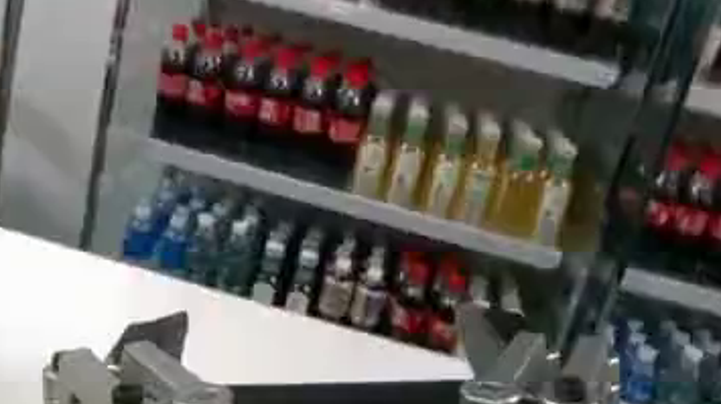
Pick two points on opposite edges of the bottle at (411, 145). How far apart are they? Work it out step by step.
Actual size ≈ 21.7 cm
Opposite edges: (398, 203), (423, 98)
Size in pixels = √((423 − 398)² + (203 − 98)²) = 108 px
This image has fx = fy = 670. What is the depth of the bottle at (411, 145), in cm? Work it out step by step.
Depth = focal length × actual size / size in pixels = 670 × 21.7 / 108 = 134.6 cm
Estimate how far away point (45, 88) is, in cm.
203.9
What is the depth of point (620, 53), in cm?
124.7
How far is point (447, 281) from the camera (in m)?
1.368
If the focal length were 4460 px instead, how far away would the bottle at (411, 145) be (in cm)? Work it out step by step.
Depth = focal length × actual size / size in pixels = 4460 × 21.7 / 108 = 896.1 cm
